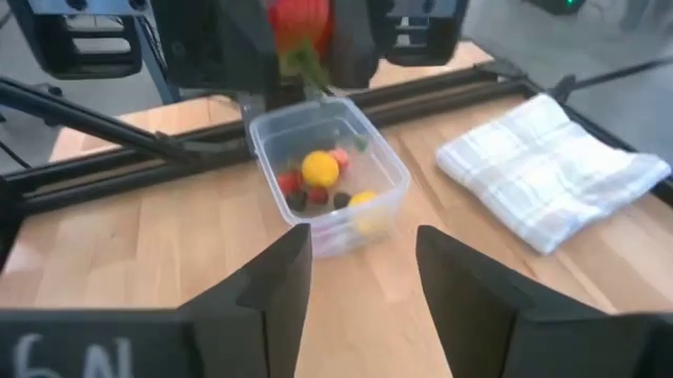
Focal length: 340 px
As viewed by the camera, the gripper fingers sit, relative to the yellow lemon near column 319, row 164, on the right.
The sideways direction that takes the gripper away from the red strawberry near column 290, row 182 is right.
